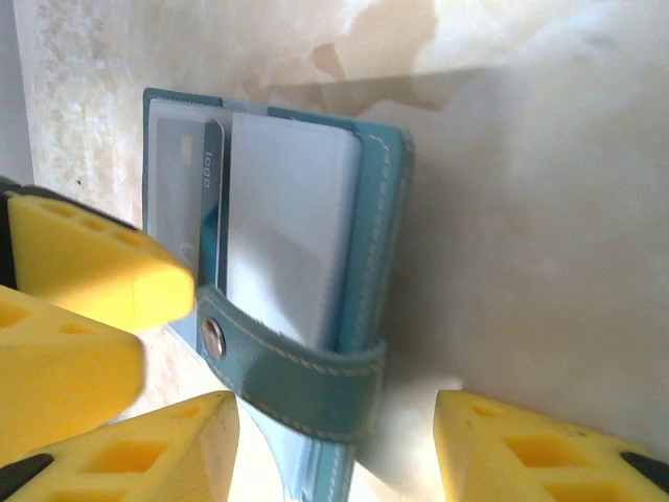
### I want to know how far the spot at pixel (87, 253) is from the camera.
13 cm

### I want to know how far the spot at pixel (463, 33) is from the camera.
8 cm

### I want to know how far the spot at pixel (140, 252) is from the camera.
13 cm

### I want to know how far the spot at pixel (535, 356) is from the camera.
8 cm

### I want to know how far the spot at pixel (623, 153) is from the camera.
7 cm

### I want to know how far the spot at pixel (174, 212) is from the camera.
16 cm

